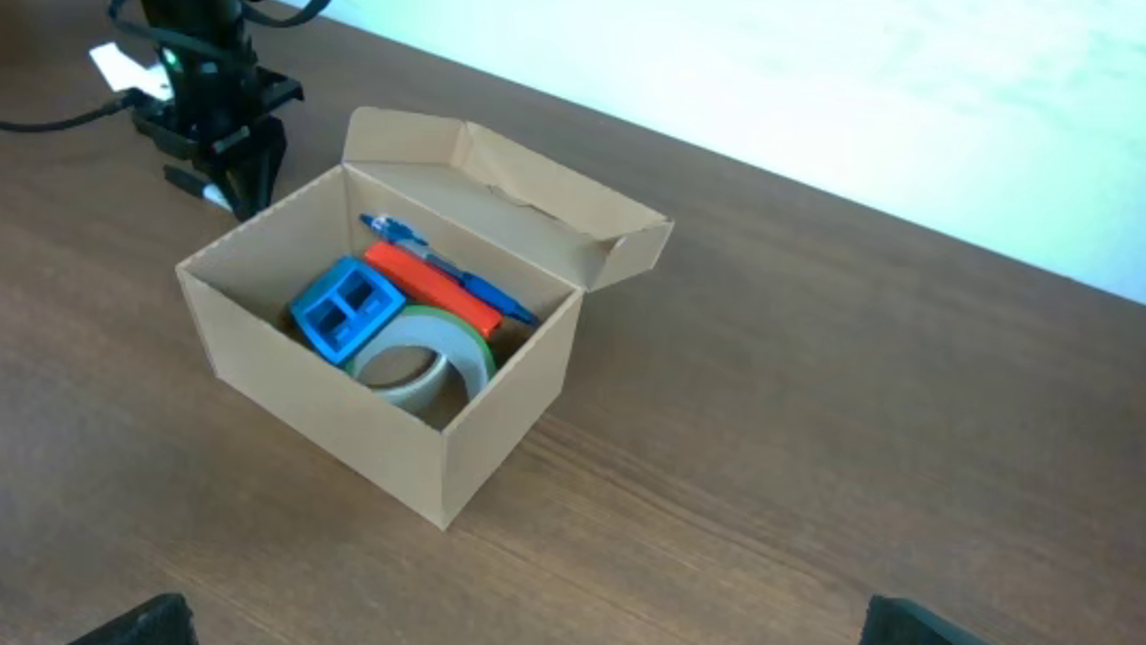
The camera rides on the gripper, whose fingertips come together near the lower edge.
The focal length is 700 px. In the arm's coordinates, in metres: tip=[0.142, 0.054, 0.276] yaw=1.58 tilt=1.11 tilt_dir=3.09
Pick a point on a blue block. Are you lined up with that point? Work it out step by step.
Blue block: at (351, 302)
Going straight down, the gripper lands: below the picture
Gap right in the picture ≈ -0.087 m
Gap up in the picture ≈ 0.256 m
Picture right, in the arm's axes = (cos(yaw), sin(yaw)) = (cos(1.58), sin(1.58)) = (-0.009, 1.000)
Picture up, in the arm's axes = (-sin(yaw), cos(yaw)) = (-1.000, -0.009)
Move = gap right * picture right + gap up * picture up = -0.087 * (-0.009, 1.000) + 0.256 * (-1.000, -0.009) = (-0.255, -0.089) m
Goal = tip + move = (0.142, 0.054) + (-0.255, -0.089) = (-0.113, -0.035) m
Distance to move = sqrt((-0.255)^2 + (-0.089)^2) = 0.270 m
Lined up (within 0.02 m)? 0.270 >= 0.02, so no
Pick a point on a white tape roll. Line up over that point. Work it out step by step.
White tape roll: at (425, 327)
Going straight down, the gripper lands: below the picture
Gap right in the picture ≈ -0.043 m
Gap up in the picture ≈ 0.253 m
Picture right, in the arm's axes = (cos(yaw), sin(yaw)) = (cos(1.58), sin(1.58)) = (-0.009, 1.000)
Picture up, in the arm's axes = (-sin(yaw), cos(yaw)) = (-1.000, -0.009)
Move = gap right * picture right + gap up * picture up = -0.043 * (-0.009, 1.000) + 0.253 * (-1.000, -0.009) = (-0.253, -0.045) m
Goal = tip + move = (0.142, 0.054) + (-0.253, -0.045) = (-0.111, 0.009) m
Distance to move = sqrt((-0.253)^2 + (-0.045)^2) = 0.257 m
Lined up already (within 0.02 m)? 0.257 >= 0.02, so no
